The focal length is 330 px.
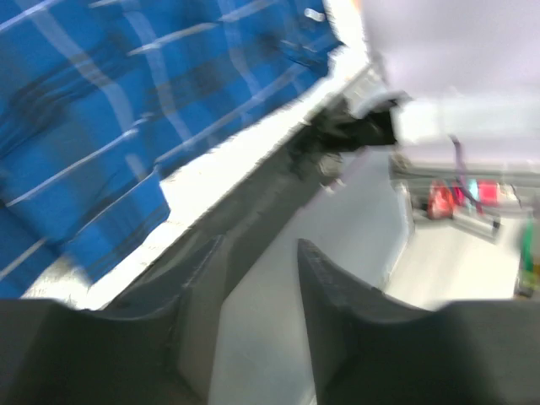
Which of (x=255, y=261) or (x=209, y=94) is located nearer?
(x=209, y=94)

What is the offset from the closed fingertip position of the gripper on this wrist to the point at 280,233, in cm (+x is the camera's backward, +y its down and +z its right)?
(-38.8, 2.7, 2.9)

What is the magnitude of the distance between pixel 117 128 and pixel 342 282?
0.26 metres

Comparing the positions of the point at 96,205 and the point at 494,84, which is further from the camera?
the point at 494,84

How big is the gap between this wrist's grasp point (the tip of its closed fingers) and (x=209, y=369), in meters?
0.06

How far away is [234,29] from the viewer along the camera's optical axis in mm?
396

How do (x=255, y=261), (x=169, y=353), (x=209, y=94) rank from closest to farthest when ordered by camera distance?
(x=169, y=353)
(x=209, y=94)
(x=255, y=261)

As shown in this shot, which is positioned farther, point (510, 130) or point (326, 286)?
point (510, 130)

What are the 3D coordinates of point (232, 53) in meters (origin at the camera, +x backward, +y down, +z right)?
(-0.403, -0.186, -0.038)

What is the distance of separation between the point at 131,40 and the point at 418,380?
352 millimetres

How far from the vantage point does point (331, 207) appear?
64.6 centimetres

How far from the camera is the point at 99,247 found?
29.2 cm

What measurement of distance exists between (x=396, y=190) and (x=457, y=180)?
0.499 feet

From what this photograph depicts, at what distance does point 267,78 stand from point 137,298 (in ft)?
1.39

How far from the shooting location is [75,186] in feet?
0.89

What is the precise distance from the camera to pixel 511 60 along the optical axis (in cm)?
60.5

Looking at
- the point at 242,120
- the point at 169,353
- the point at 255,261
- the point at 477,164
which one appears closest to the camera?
the point at 169,353

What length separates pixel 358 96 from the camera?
26.81 inches

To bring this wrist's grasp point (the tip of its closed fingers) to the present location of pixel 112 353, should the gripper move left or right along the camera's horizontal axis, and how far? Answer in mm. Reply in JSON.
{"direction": "left", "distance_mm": 20}

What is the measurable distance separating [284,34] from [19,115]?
35.2cm

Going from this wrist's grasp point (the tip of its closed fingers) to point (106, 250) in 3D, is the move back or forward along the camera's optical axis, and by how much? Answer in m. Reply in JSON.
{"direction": "forward", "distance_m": 0.149}

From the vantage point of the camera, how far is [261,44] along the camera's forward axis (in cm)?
43.6

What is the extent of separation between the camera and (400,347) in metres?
0.04

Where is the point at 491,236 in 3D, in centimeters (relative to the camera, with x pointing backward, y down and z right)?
(-184.1, 17.5, 128.4)

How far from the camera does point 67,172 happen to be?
0.26m

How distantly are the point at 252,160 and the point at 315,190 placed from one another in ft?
0.57

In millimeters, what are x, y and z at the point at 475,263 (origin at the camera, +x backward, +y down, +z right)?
(-1974, 350, 1278)
